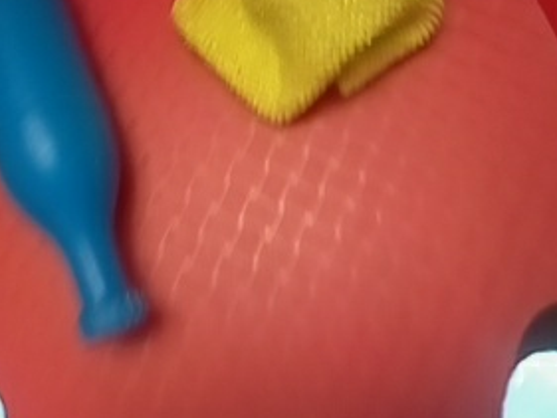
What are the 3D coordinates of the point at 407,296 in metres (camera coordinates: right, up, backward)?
(0.033, -0.022, -0.172)

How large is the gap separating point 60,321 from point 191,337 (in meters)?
0.036

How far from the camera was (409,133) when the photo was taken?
0.177 metres

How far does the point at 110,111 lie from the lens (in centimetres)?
18.1

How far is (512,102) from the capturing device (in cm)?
17.8

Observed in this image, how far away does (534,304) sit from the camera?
0.171 meters

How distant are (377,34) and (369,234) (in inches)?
2.04

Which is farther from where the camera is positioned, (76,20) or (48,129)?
(76,20)

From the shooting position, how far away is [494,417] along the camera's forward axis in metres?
0.168

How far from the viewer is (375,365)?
0.170m

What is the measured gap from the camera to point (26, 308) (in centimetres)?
17.5

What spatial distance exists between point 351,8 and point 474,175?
0.057 meters

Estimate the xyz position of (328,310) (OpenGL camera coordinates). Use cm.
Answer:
(1.3, -2.6, -17.2)

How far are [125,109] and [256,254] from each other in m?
0.055

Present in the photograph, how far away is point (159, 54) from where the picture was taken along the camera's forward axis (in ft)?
0.599

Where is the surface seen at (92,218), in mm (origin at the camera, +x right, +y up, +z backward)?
(-44, -3, -155)

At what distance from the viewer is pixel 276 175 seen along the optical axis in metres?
0.177

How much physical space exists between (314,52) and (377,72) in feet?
0.096

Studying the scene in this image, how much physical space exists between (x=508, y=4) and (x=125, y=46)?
4.28 inches
